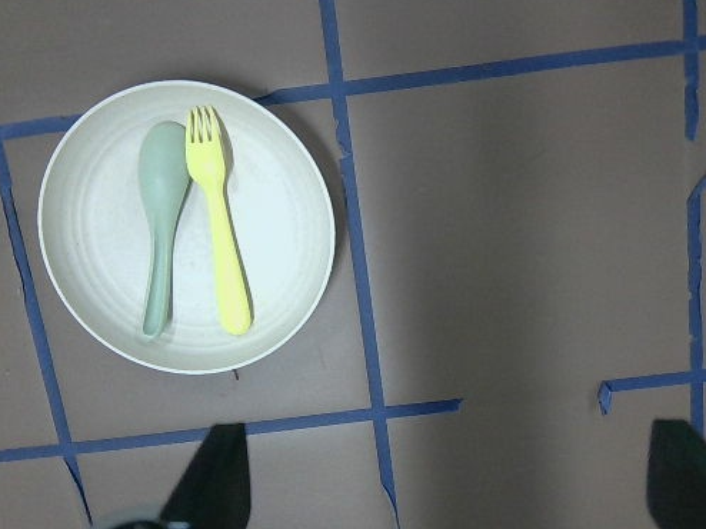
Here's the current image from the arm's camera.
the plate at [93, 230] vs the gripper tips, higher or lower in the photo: higher
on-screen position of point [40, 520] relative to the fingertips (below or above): below
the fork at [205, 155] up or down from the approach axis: up
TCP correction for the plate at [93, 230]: 23.4 cm left and 0.5 cm up
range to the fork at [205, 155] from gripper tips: 34.2 cm
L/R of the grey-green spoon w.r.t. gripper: left
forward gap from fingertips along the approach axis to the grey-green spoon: 30.6 cm
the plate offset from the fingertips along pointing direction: 31.3 cm
